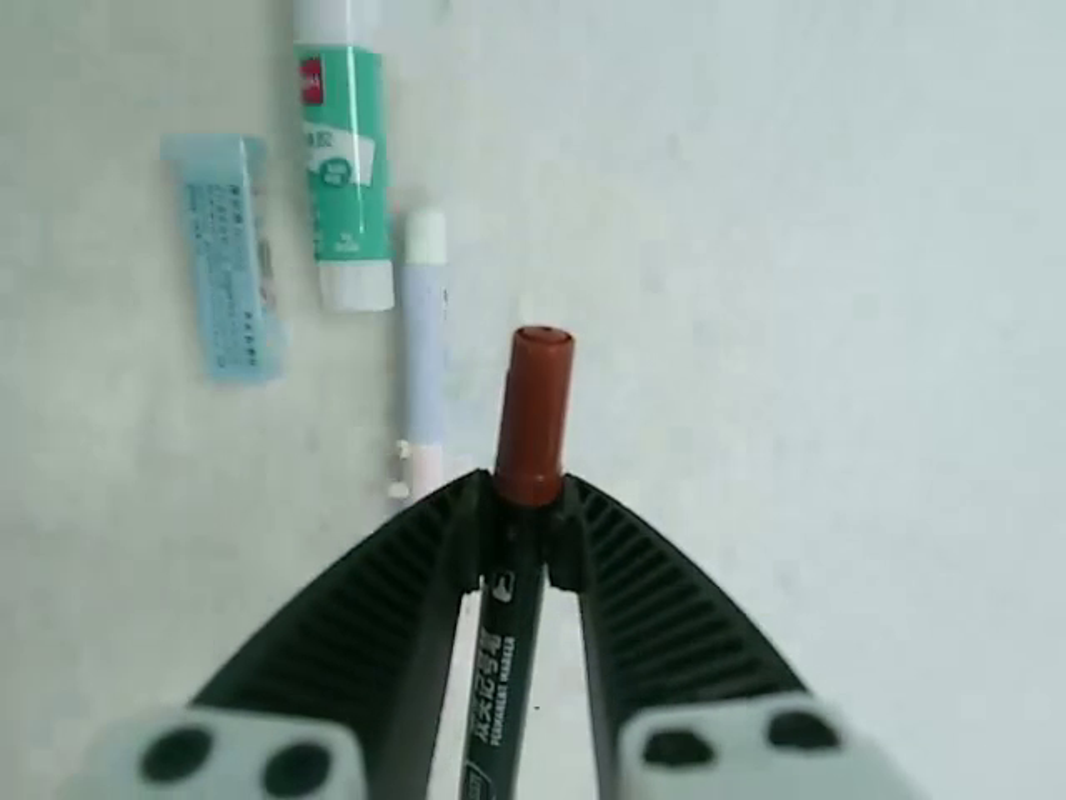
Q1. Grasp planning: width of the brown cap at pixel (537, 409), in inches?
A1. 0.4 in

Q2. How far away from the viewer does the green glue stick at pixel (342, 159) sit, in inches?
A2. 8.1 in

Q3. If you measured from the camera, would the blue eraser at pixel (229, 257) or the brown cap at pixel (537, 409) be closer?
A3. the brown cap

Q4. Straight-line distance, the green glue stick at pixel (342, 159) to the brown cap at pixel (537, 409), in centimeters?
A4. 11.7 cm

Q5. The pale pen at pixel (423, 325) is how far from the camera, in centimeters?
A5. 23.9 cm

